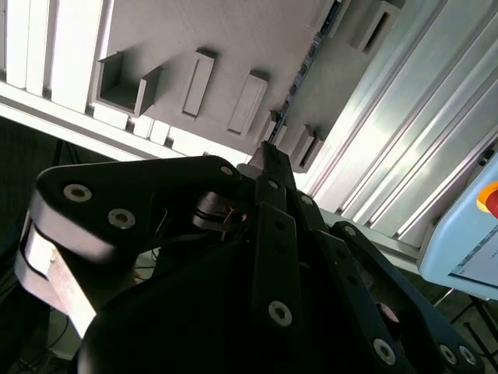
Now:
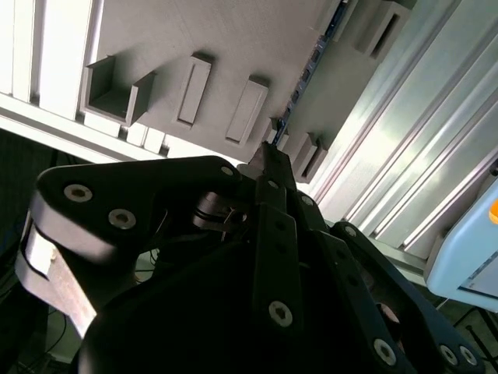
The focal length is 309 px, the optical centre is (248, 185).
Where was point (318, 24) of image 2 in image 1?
[314, 22]
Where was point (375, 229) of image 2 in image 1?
[370, 219]
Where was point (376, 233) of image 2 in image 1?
[371, 222]
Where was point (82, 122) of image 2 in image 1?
[91, 115]
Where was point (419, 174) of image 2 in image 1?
[411, 165]
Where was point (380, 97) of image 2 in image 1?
[373, 91]
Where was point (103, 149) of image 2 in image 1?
[111, 140]
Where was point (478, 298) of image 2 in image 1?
[469, 285]
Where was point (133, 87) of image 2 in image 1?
[142, 81]
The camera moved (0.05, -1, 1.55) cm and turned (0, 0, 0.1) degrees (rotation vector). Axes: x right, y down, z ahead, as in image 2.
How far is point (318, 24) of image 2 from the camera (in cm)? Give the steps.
Same point in image 1: (314, 22)
Lens distortion: small
Without the rotation = (314, 22) rotated by (0, 0, -0.1) degrees = (314, 22)
Disparity in x = 314 − 318 = -4 px, too small to triangulate
Depth ≈ 22.3 cm
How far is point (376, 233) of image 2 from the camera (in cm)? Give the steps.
Same point in image 1: (371, 222)
Lens distortion: small
Without the rotation = (371, 222) rotated by (0, 0, -0.1) degrees = (371, 222)
Disparity in y = 222 − 233 = -11 px
Pixels from centre = 222 − 185 = 37 px
Depth = (focal length × move down − pixels from centre × move ahead) / disparity = (309 × (-1) − 37 × 1.55) / (-11) = (-309 − 57.35) / (-11) = -366.35 / (-11) = 33.3 cm
